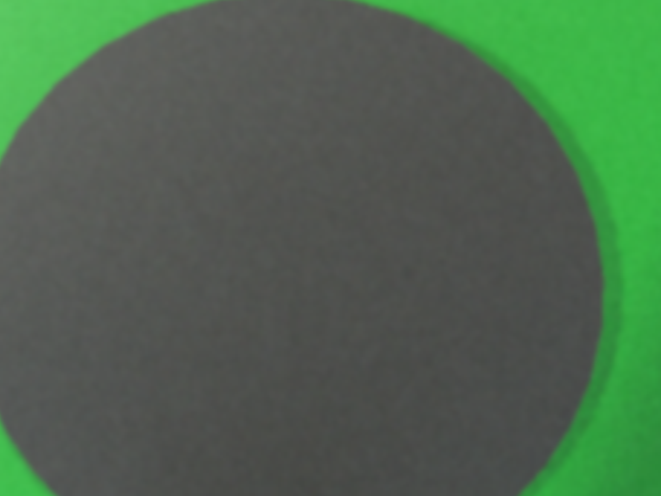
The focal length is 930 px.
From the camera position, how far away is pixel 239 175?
0.13 m

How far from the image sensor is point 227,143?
0.432 ft

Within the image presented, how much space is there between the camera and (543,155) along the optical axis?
5.26 inches

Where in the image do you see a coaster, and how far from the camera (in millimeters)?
(285, 291), 138 millimeters

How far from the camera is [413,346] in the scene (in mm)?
141

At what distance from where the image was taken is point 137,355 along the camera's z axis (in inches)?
5.53

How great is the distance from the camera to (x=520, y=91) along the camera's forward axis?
0.443 ft

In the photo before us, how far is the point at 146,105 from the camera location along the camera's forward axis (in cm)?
13.0

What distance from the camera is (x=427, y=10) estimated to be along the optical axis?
0.13m
